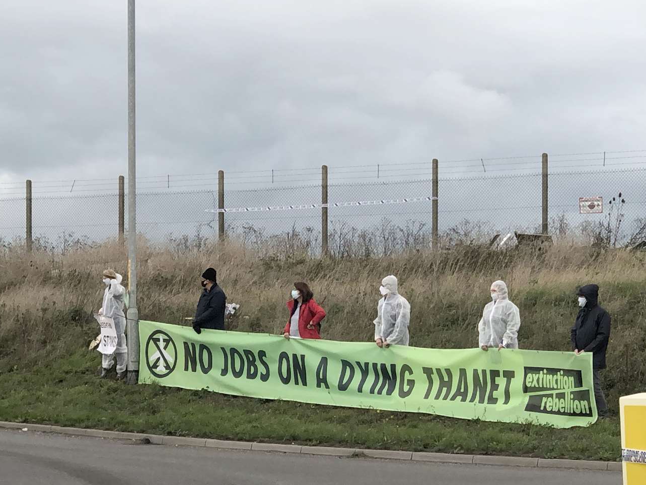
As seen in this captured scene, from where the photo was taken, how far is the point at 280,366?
14.4m

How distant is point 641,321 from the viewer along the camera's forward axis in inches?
641

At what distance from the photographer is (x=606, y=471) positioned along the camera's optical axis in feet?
33.5

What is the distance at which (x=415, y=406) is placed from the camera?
13168mm

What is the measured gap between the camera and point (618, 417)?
1281 centimetres

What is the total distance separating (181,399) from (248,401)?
1.23 meters

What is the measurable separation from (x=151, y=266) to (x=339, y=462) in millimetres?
13503

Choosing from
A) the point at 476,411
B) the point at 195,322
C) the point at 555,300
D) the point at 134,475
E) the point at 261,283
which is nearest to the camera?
the point at 134,475

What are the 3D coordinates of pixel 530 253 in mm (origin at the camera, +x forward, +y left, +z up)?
(21608, -5146, -263)

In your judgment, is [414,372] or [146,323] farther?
[146,323]

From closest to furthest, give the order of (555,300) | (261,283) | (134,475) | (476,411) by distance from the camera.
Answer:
(134,475)
(476,411)
(555,300)
(261,283)

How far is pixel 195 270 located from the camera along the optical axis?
74.9ft

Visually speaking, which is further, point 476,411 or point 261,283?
point 261,283

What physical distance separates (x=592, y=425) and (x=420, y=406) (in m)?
2.48

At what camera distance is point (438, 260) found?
2135 cm

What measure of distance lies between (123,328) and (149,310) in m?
2.89

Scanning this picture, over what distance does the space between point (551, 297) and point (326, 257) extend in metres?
6.69

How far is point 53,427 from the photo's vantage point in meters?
13.4

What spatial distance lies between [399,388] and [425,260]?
850 cm

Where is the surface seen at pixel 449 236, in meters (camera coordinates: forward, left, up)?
(22.44, -3.27, 0.14)

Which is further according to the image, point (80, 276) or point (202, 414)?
point (80, 276)

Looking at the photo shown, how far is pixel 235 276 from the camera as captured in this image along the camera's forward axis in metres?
22.0

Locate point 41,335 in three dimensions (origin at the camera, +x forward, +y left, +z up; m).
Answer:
(18.61, 6.07, -2.00)
